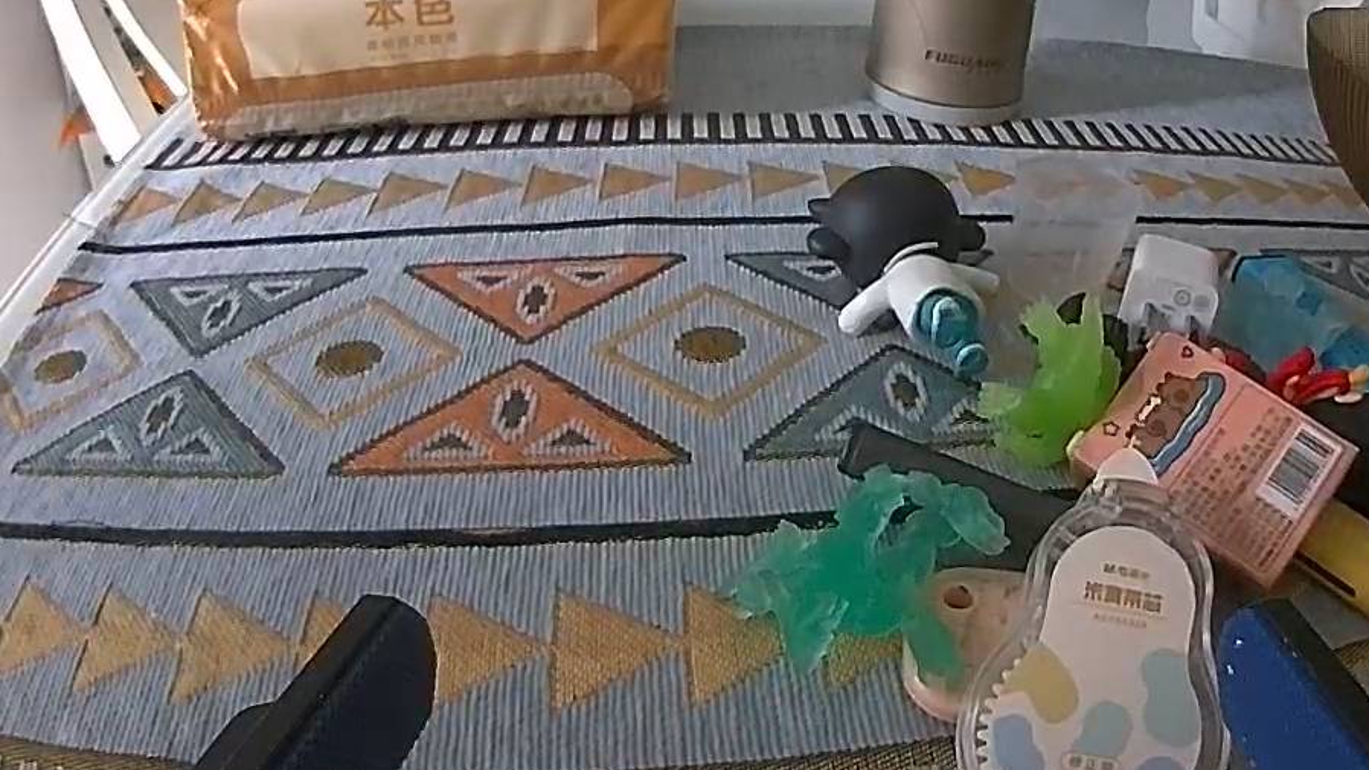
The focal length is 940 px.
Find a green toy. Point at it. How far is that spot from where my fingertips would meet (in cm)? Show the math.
Where the fingertips would meet: pixel (817, 579), depth: about 13.1 cm
Green toy: pixel (1078, 371), depth: about 20.5 cm
Forward = object depth - fingertip depth = 20.5 - 13.1 = 7.4 cm
Right of the fingertips: about 5.8 cm
Down from the fingertips: about -2.7 cm
Distance = sqrt(forward^2 + right^2 + down^2) = sqrt(7.4^2 + 5.8^2 + (-2.7)^2) = 9.8 cm
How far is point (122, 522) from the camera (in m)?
0.174
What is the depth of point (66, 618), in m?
0.150
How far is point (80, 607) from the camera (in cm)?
15.3
